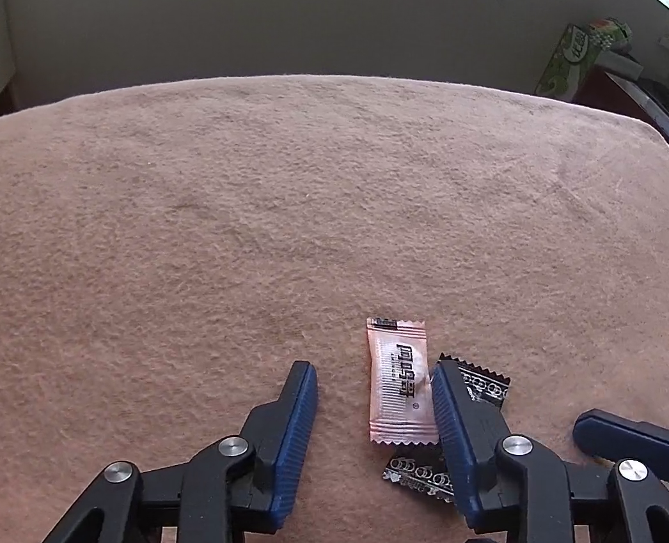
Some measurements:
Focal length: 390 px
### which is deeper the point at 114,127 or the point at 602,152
That's the point at 602,152.

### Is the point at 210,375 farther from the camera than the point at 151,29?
Nope.

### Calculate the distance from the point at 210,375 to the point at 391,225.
It comes to 0.099m.

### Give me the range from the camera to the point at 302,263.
Maybe 0.153m.

